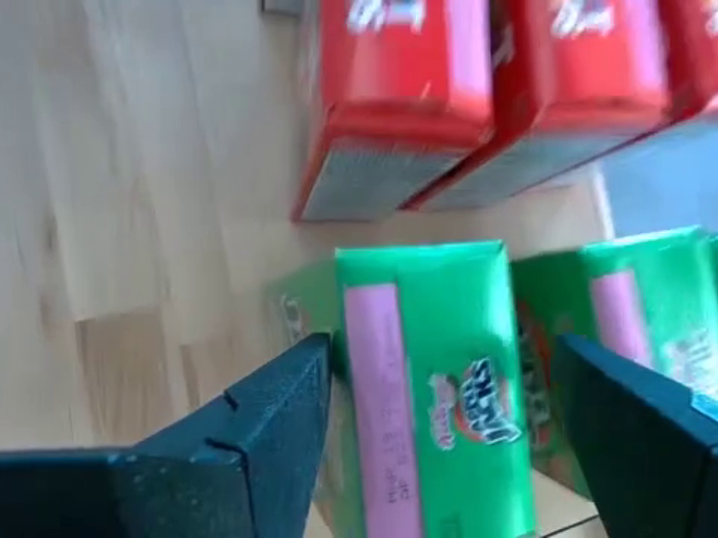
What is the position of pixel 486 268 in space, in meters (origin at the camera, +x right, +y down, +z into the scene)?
(0.028, 0.000, 0.103)

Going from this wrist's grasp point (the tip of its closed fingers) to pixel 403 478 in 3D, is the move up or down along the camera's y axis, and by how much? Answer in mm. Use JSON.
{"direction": "down", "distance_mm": 23}

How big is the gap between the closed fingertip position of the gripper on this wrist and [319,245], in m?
0.127

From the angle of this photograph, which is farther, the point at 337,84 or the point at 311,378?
the point at 337,84

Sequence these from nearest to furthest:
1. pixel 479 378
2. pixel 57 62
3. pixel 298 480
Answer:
pixel 298 480 → pixel 479 378 → pixel 57 62

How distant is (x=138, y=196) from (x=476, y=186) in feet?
0.560

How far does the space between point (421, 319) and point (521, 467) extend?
0.039 m

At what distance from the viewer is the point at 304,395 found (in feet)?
0.264

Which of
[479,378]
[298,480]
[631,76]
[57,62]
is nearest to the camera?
[298,480]

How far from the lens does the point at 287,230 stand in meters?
0.223

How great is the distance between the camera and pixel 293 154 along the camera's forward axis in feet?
0.744

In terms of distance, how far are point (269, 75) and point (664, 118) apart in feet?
0.544

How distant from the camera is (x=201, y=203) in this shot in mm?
259

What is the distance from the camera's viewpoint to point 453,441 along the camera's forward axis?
0.325ft

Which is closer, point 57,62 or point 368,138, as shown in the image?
point 368,138

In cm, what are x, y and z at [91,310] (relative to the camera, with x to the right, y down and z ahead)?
(-12.8, 2.0, 24.5)

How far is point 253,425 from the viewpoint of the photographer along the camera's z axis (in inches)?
2.57

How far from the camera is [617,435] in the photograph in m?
0.076

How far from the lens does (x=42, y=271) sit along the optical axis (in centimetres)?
24.2

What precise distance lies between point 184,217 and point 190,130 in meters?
0.046

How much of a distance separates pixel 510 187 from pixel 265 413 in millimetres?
155

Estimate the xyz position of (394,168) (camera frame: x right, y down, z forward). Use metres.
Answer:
(0.011, -0.029, 0.142)

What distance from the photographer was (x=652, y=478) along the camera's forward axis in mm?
66

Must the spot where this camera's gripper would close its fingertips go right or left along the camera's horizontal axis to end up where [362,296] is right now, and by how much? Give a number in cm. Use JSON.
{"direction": "left", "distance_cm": 2.0}

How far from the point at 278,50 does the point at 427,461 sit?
0.199 m

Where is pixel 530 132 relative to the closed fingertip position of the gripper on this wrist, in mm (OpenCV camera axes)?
(25, -55, 17)
